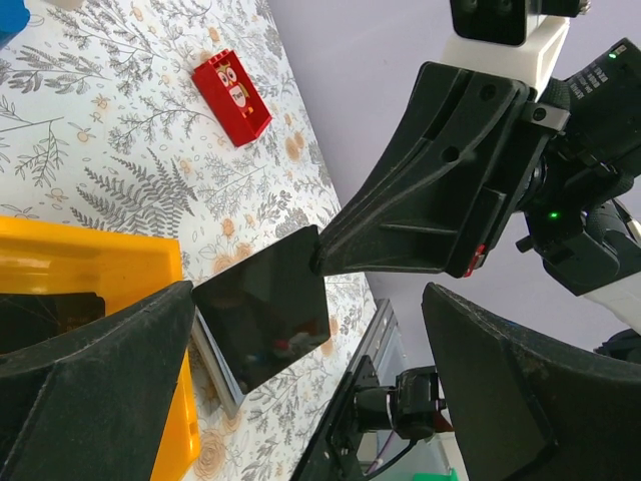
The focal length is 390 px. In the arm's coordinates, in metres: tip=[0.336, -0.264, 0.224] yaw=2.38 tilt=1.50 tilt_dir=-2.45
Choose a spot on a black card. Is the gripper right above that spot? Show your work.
Black card: at (263, 308)
Going straight down, the gripper lands at: (247, 306)
Gap right in the picture ≈ 0.010 m
Gap up in the picture ≈ 0.003 m
Picture right, in the arm's axes = (cos(yaw), sin(yaw)) = (cos(2.38), sin(2.38)) = (-0.724, 0.690)
Picture up, in the arm's axes = (-sin(yaw), cos(yaw)) = (-0.690, -0.724)
Move = gap right × picture right + gap up × picture up = 0.010 × (-0.724, 0.690) + 0.003 × (-0.690, -0.724) = (-0.009, 0.005) m
Goal = tip + move = (0.336, -0.264) + (-0.009, 0.005) = (0.327, -0.259) m
Length of the move = √((-0.009)² + 0.005²) = 0.010 m
Lined up (within 0.02 m)? 0.010 < 0.02, so yes
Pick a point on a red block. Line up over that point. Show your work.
Red block: at (221, 79)
Going straight down, the gripper lands at: (247, 306)
Gap right in the picture ≈ 0.071 m (as if seen from straight overhead; perspective puts the point's pixel left of the landing spot)
Gap up in the picture ≈ 0.329 m
Picture right, in the arm's axes = (cos(yaw), sin(yaw)) = (cos(2.38), sin(2.38)) = (-0.724, 0.690)
Picture up, in the arm's axes = (-sin(yaw), cos(yaw)) = (-0.690, -0.724)
Move = gap right × picture right + gap up × picture up = 0.071 × (-0.724, 0.690) + 0.329 × (-0.690, -0.724) = (-0.278, -0.189) m
Goal = tip + move = (0.336, -0.264) + (-0.278, -0.189) = (0.058, -0.453) m
Length of the move = √((-0.278)² + (-0.189)²) = 0.336 m
Lined up to begin with (within 0.02 m)? 0.336 ≥ 0.02, so no
